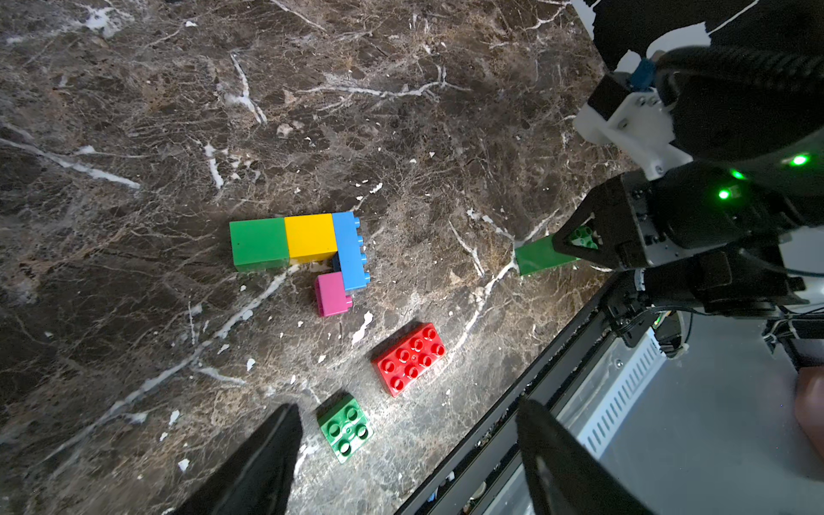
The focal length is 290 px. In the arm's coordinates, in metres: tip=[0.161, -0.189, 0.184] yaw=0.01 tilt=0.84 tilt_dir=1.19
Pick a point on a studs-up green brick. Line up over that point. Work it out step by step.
Studs-up green brick: pixel (344, 424)
Spot straight below the gripper: (326, 369)
Gap right in the picture ~ 0.015 m
Gap up in the picture ~ -0.037 m
Picture right, in the arm's axes = (cos(yaw), sin(yaw)) = (cos(0.01), sin(0.01)) = (1.000, 0.010)
Picture up, in the arm's axes = (-sin(yaw), cos(yaw)) = (-0.010, 1.000)
Move = gap right * picture right + gap up * picture up = 0.015 * (1.000, 0.010) + (-0.037) * (-0.010, 1.000) = (0.015, -0.037) m
Target = tip + move = (0.161, -0.189) + (0.015, -0.037) = (0.176, -0.226) m
Distance to move = sqrt(0.015**2 + (-0.037)**2) = 0.040 m
Lined up before the move (within 0.02 m)? 0.040 >= 0.02, so no
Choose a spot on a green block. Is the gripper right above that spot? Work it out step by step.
Green block: pixel (259, 237)
Spot straight below the gripper: (326, 369)
Gap right in the picture ~ -0.062 m
Gap up in the picture ~ 0.095 m
Picture right, in the arm's axes = (cos(yaw), sin(yaw)) = (cos(0.01), sin(0.01)) = (1.000, 0.010)
Picture up, in the arm's axes = (-sin(yaw), cos(yaw)) = (-0.010, 1.000)
Move = gap right * picture right + gap up * picture up = -0.062 * (1.000, 0.010) + 0.095 * (-0.010, 1.000) = (-0.063, 0.094) m
Target = tip + move = (0.161, -0.189) + (-0.063, 0.094) = (0.098, -0.095) m
Distance to move = sqrt((-0.063)**2 + 0.094**2) = 0.113 m
Lined up (within 0.02 m)? 0.113 >= 0.02, so no
